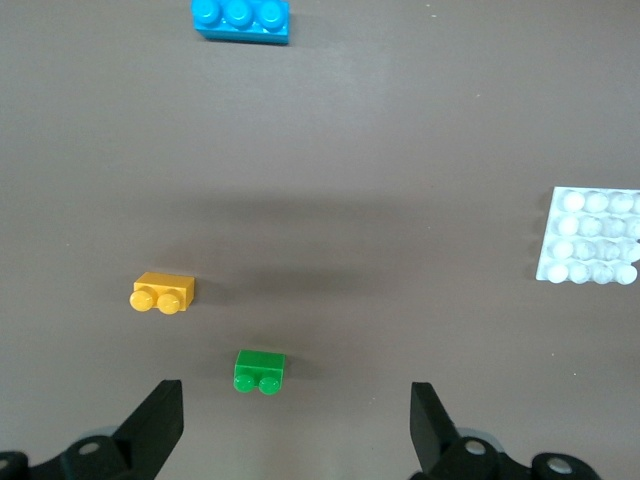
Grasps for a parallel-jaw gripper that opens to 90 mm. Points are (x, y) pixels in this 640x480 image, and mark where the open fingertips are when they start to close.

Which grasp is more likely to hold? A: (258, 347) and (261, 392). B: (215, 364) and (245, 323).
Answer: A

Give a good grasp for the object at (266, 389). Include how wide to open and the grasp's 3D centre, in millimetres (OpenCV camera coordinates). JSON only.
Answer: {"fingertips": [[231, 361], [284, 378]], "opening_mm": 75, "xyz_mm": [-87, 169, 520]}

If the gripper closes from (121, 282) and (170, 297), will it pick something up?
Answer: No

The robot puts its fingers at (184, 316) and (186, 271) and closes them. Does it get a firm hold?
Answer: Yes

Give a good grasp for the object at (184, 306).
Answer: [[162, 316], [168, 264]]

